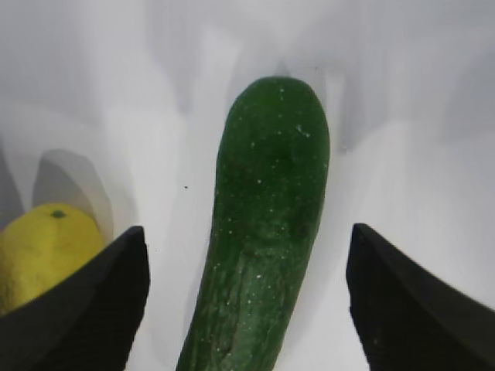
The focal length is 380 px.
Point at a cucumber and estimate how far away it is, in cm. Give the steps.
Pixel: (267, 232)
Edges: (212, 220), (314, 239)
Apparent size = √((314 - 212)² + (239 - 220)²) = 104 px
Physical size ≈ 4.0 cm
Distance = focal length · physical size / apparent size = 380 · 4.0 / 104 = 14.6 cm
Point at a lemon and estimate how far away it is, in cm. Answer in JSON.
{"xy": [42, 251], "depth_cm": 16.7}
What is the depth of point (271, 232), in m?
0.135
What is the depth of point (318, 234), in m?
0.175
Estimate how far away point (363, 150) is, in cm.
16.1
